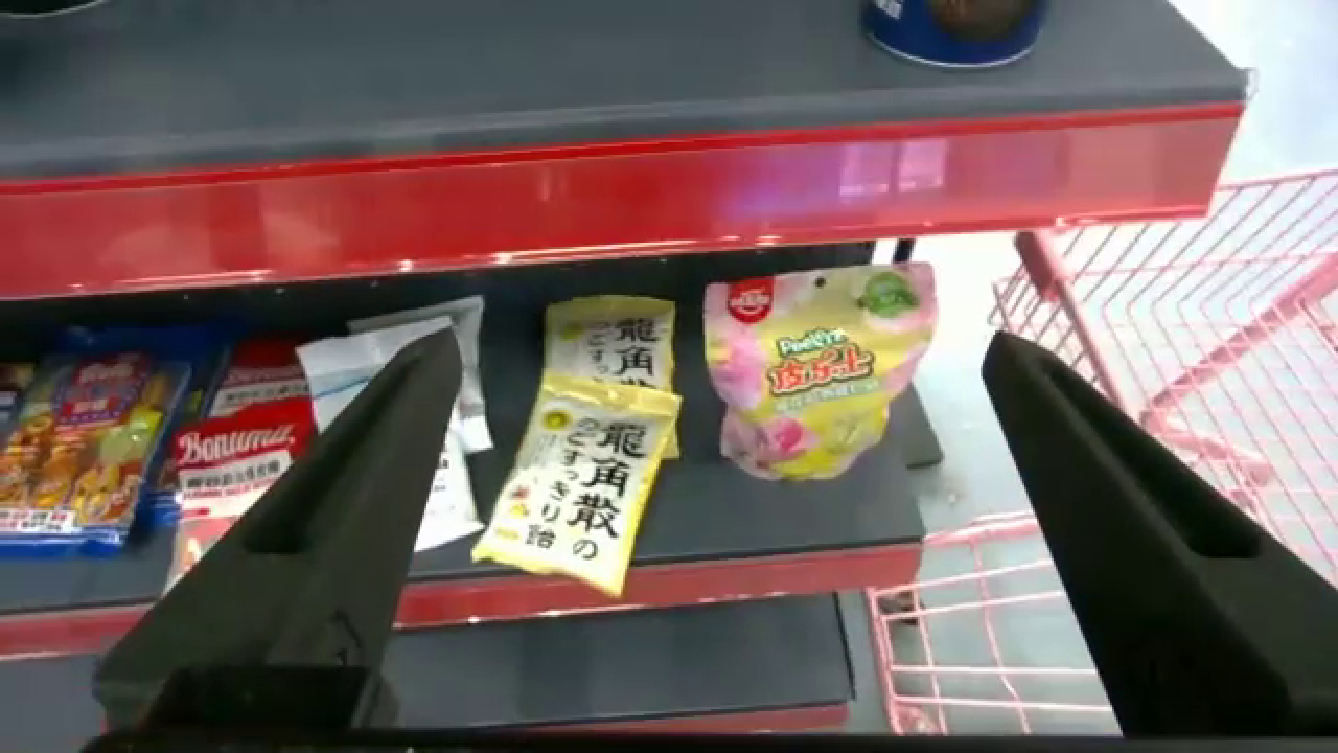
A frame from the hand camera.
### For a two-finger grasp, how wide is the pink bag, in cm? Round it. Number only.
16

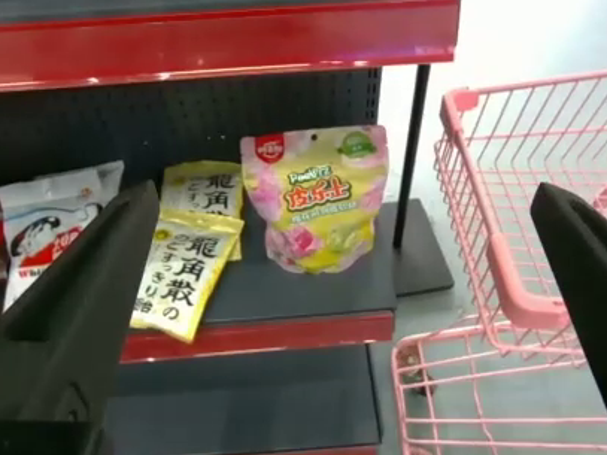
### For a two-finger grasp, how wide is the pink-green bag, in cm? Round it. Number only.
16

